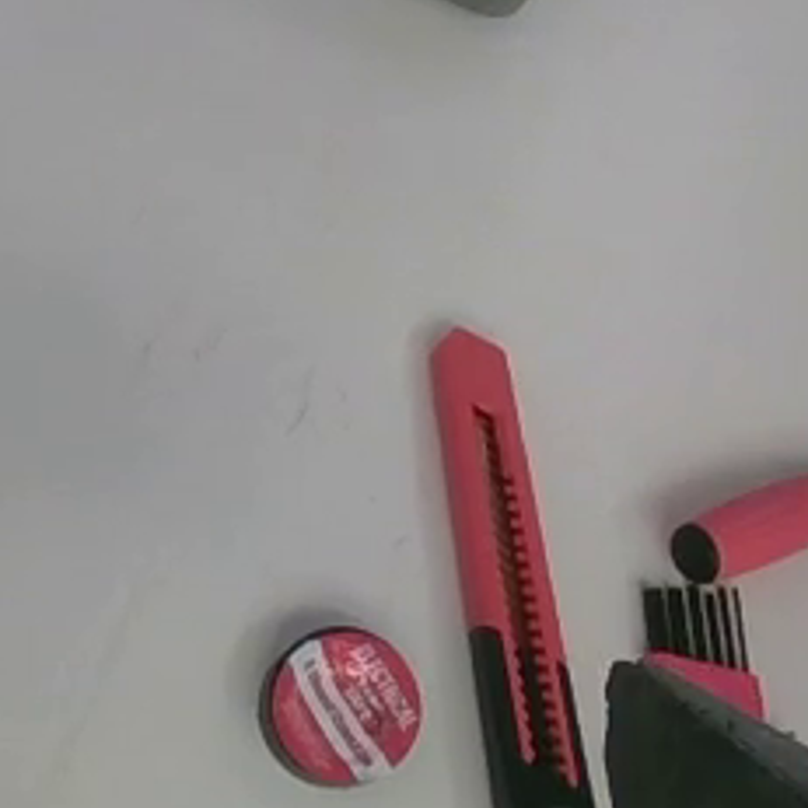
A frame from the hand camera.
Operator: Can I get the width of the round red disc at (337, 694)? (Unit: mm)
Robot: 42 millimeters.
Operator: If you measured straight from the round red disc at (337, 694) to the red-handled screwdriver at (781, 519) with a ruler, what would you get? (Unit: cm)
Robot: 14.4 centimeters.
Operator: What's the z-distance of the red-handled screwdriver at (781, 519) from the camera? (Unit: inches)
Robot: 15.6 inches.
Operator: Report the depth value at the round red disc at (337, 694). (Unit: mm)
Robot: 366 millimeters.
